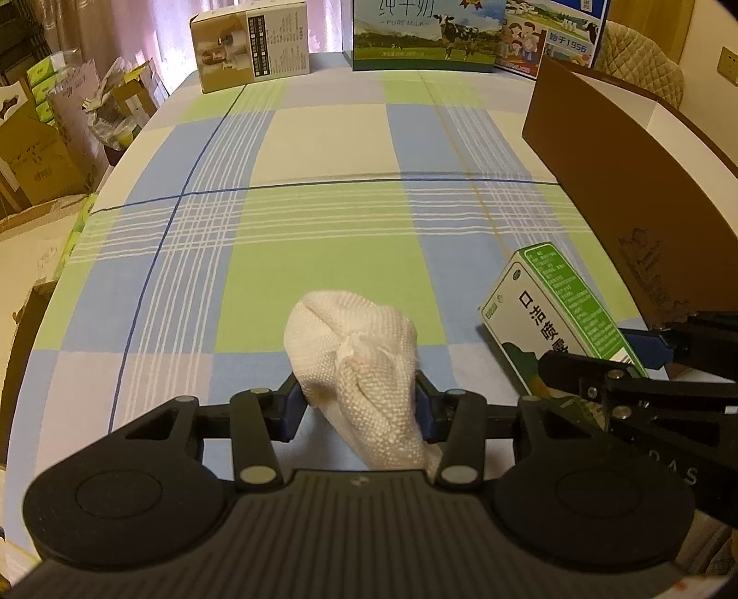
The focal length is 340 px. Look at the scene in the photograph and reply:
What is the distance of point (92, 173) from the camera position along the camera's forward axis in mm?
816

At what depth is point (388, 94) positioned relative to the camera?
1.402 ft

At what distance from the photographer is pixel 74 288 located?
23.2 cm

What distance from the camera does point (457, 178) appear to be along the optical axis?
31.3 centimetres

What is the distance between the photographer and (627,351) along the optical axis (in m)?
0.128

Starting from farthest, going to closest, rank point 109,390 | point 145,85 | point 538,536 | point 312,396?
point 145,85 → point 109,390 → point 312,396 → point 538,536

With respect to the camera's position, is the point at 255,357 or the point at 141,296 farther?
the point at 141,296

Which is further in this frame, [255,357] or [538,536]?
[255,357]

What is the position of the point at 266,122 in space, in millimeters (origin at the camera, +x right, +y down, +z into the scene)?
(-116, -212, 378)

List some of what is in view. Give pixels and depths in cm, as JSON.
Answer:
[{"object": "white cloth", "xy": [355, 360], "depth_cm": 11.6}]

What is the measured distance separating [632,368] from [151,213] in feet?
1.237

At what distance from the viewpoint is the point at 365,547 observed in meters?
0.043

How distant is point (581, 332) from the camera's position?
133 mm

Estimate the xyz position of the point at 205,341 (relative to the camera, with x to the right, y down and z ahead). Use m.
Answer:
(-0.101, 0.031, 0.208)

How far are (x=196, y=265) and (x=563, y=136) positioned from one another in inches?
14.77

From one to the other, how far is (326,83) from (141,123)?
71.2 cm

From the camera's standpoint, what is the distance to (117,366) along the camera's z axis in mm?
193

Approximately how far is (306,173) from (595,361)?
0.285 meters
